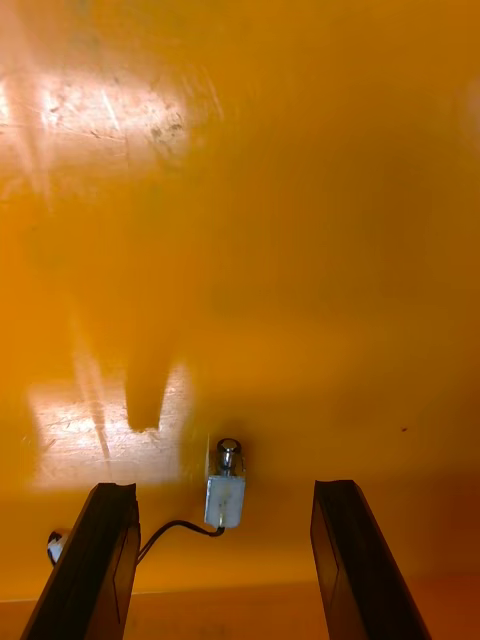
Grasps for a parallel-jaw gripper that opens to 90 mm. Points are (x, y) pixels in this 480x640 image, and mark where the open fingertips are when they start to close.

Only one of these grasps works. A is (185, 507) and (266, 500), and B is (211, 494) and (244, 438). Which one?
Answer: A

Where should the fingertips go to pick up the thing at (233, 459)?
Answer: [[170, 476], [280, 479]]

